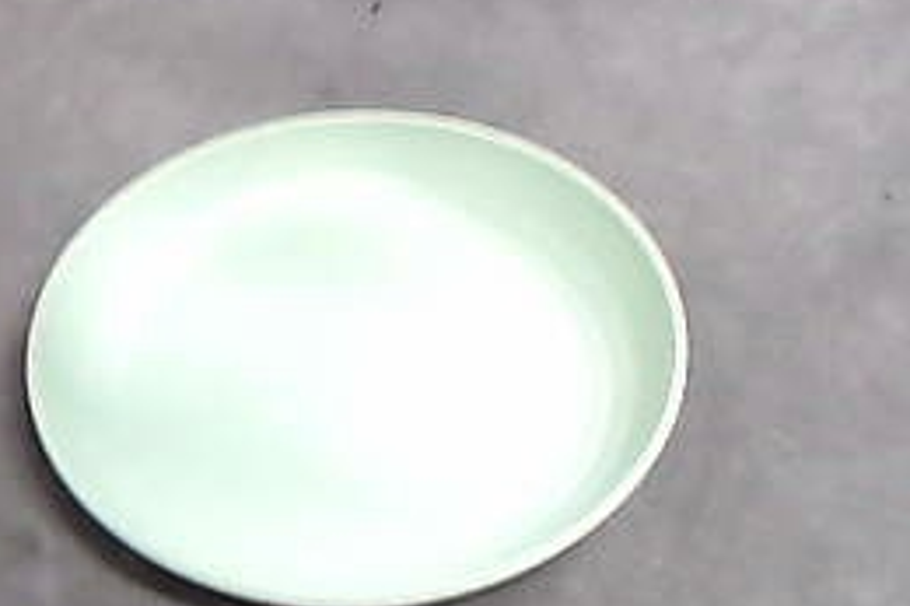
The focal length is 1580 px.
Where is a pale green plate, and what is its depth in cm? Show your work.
Position in the image: (355, 359)
Opposite edges: (26, 360), (684, 360)
Apparent span = 684 - 26 = 658 px
Real span ≈ 20.0 cm
Depth = focal length * real span / apparent span = 1580 * 20.0 / 658 = 48.0 cm
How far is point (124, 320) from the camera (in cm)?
51.6
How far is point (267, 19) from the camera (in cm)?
61.8
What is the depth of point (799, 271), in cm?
51.5
